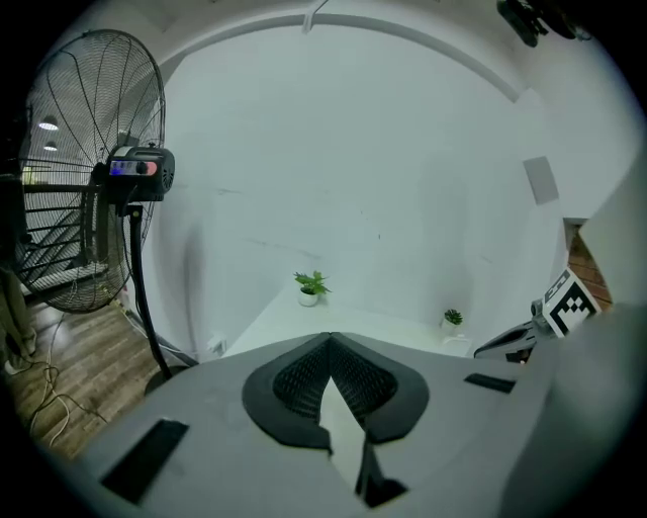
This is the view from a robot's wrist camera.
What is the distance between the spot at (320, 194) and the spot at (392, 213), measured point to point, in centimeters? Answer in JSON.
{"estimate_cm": 22.5}
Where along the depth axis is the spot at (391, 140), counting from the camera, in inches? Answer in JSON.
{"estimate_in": 15.2}
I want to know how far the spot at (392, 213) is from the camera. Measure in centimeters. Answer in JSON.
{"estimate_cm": 43.2}
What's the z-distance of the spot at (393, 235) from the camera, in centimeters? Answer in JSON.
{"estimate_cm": 44.4}
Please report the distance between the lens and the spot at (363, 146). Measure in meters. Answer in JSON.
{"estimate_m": 0.398}
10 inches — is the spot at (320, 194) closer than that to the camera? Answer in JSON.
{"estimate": false}
